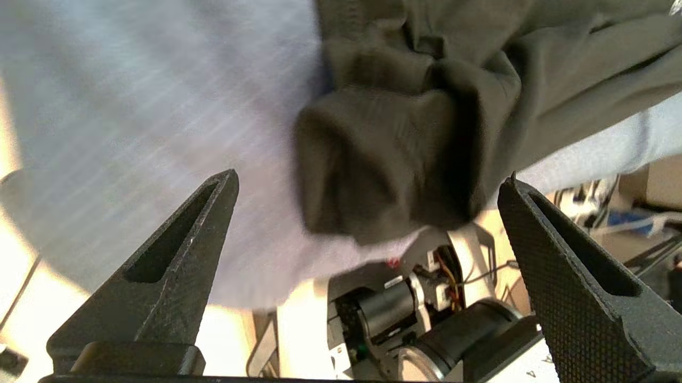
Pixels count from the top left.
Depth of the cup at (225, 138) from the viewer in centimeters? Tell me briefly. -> I can't see the cup here.
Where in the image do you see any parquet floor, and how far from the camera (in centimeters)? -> I can't spot any parquet floor.
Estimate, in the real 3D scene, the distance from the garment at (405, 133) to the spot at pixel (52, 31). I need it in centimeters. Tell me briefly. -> 13.3 cm
